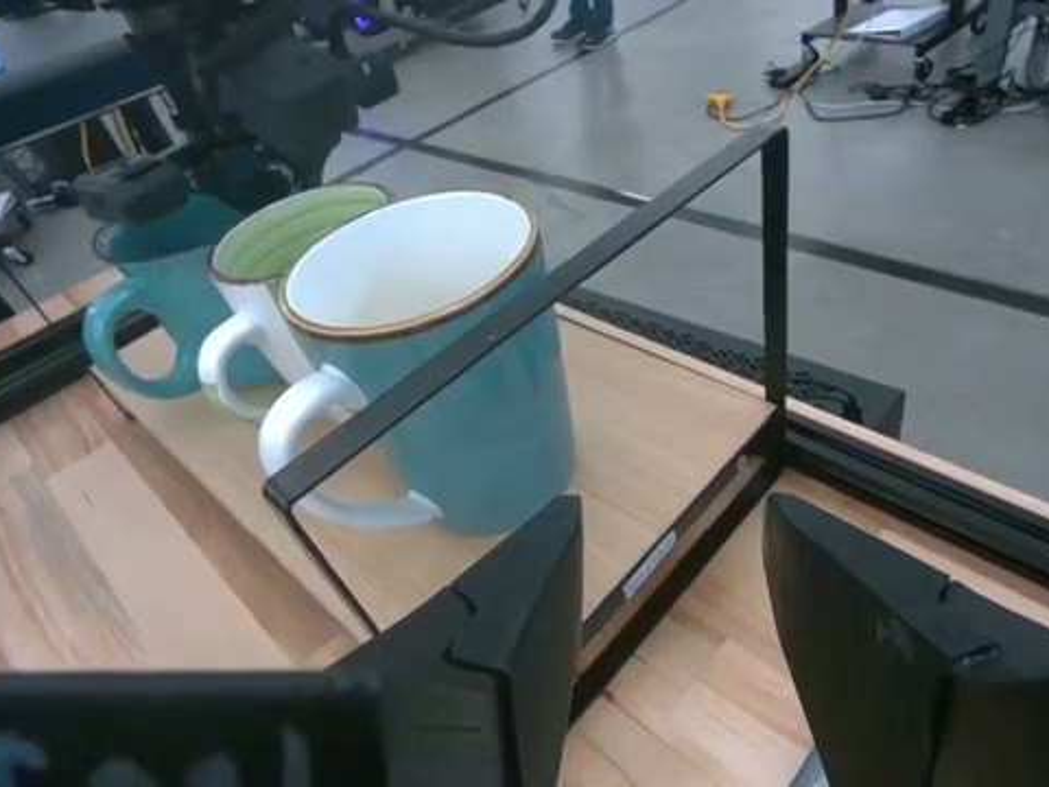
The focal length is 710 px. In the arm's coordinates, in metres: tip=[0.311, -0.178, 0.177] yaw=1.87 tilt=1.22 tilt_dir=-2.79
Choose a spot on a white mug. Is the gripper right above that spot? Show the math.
White mug: at (265, 243)
Spot straight below the gripper: below the image
Gap right in the image ≈ -0.182 m
Gap up in the image ≈ 0.227 m
Image right, in the arm's axes = (cos(yaw), sin(yaw)) = (cos(1.87), sin(1.87)) = (-0.295, 0.956)
Image up, in the arm's axes = (-sin(yaw), cos(yaw)) = (-0.956, -0.295)
Move = gap right * image right + gap up * image up = -0.182 * (-0.295, 0.956) + 0.227 * (-0.956, -0.295) = (-0.163, -0.241) m
New position = tip + move = (0.311, -0.178) + (-0.163, -0.241) = (0.148, -0.419) m
Distance to move = sqrt((-0.163)^2 + (-0.241)^2) = 0.291 m
Lined up (within 0.02 m)? 0.291 >= 0.02, so no
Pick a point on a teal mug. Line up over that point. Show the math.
Teal mug: at (401, 280)
Spot straight below the gripper: below the image
Gap right in the image ≈ -0.096 m
Gap up in the image ≈ 0.158 m
Image right, in the arm's axes = (cos(yaw), sin(yaw)) = (cos(1.87), sin(1.87)) = (-0.295, 0.956)
Image up, in the arm's axes = (-sin(yaw), cos(yaw)) = (-0.956, -0.295)
Move = gap right * image right + gap up * image up = -0.096 * (-0.295, 0.956) + 0.158 * (-0.956, -0.295) = (-0.123, -0.138) m
New position = tip + move = (0.311, -0.178) + (-0.123, -0.138) = (0.188, -0.316) m
Distance to move = sqrt((-0.123)^2 + (-0.138)^2) = 0.185 m
Already lined up (within 0.02 m)? 0.185 >= 0.02, so no
